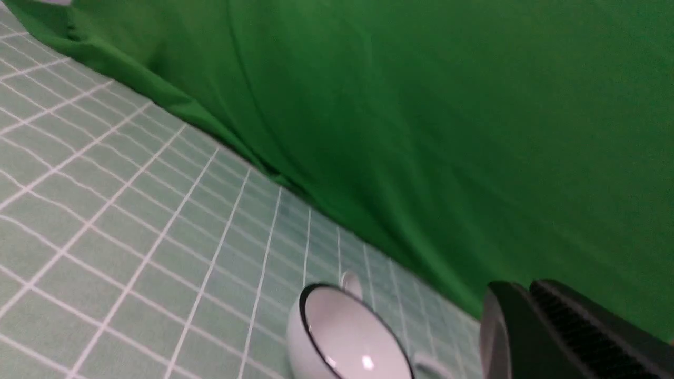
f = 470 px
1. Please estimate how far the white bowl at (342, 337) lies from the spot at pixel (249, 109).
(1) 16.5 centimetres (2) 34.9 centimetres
(2) 34.9 centimetres
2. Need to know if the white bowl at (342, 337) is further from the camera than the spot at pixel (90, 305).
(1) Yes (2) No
(1) Yes
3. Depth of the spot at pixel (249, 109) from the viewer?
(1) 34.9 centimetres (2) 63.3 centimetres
(2) 63.3 centimetres
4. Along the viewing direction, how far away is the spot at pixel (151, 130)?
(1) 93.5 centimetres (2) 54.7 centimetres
(2) 54.7 centimetres
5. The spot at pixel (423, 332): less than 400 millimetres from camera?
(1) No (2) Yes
(1) No
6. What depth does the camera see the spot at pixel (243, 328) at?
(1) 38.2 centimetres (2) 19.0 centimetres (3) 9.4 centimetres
(1) 38.2 centimetres
